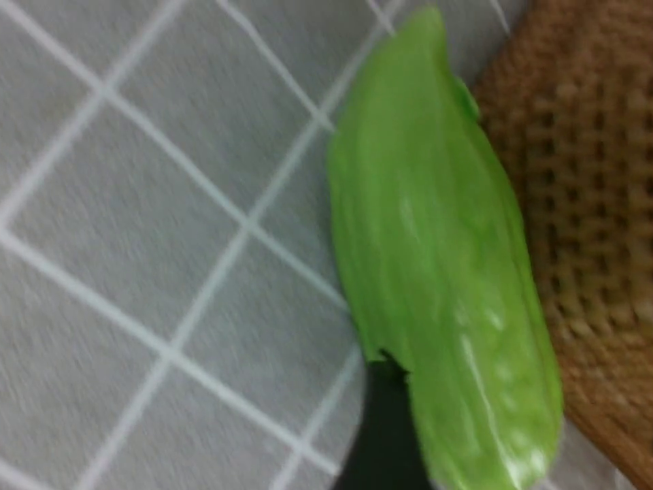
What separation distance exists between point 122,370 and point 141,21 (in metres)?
0.095

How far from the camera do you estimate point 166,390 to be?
6.54 inches

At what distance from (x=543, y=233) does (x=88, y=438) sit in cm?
13.7

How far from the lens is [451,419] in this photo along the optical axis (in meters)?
0.164

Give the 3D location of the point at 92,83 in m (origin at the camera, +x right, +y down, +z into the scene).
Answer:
(-0.061, -0.042, 0.160)

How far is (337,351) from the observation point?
0.198m

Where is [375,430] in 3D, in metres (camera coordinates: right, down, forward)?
(0.007, 0.027, 0.088)

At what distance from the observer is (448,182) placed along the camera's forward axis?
0.527 ft

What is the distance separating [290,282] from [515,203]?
0.229 ft

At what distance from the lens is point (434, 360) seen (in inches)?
6.41

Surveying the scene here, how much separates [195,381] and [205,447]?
19 millimetres

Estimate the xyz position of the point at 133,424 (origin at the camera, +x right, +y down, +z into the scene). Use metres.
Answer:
(-0.051, 0.048, 0.161)

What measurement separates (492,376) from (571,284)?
38 millimetres

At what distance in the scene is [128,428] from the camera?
0.160m

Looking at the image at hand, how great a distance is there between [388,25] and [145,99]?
0.309 ft

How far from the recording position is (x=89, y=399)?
0.155 meters

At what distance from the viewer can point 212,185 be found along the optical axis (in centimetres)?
17.7

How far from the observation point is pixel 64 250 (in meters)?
0.154
